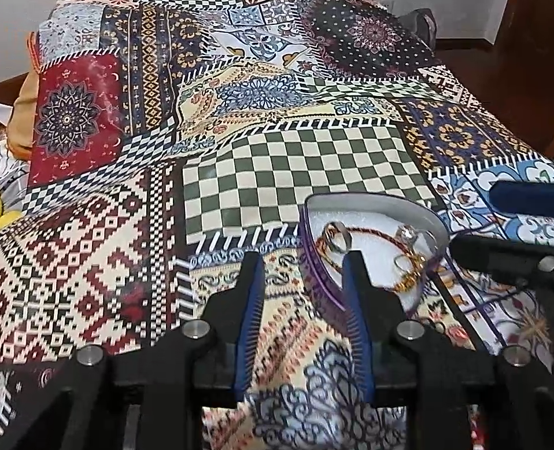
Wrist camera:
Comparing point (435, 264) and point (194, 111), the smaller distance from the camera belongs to point (435, 264).
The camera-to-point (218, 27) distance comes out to fifty-eight centimetres.
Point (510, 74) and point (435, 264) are two hundred eleven centimetres apart.
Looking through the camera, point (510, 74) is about one hundred sixty-three centimetres away.
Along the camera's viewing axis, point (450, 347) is seven centimetres out.
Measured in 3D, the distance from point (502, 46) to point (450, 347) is two hundred thirty-one centimetres.
